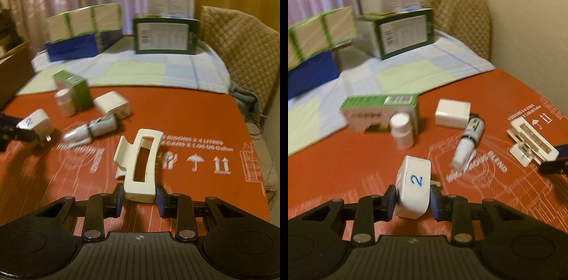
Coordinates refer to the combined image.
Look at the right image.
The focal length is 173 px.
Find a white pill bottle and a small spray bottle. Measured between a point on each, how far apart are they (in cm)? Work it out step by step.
White pill bottle: pixel (402, 131), depth ≈ 22.3 cm
Small spray bottle: pixel (466, 145), depth ≈ 21.8 cm
Difference in the image plane ≈ 8.6 cm
Depth difference = 22.3 - 21.8 = 0.5 cm
Straight-line distance = √(difference in the image plane² + depth difference²) = √(8.6² + 0.5²) = 8.6 cm
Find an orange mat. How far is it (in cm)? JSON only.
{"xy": [324, 166], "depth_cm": 24.2}
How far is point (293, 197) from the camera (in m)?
0.210
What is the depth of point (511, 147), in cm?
23.1
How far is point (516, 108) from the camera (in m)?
0.283
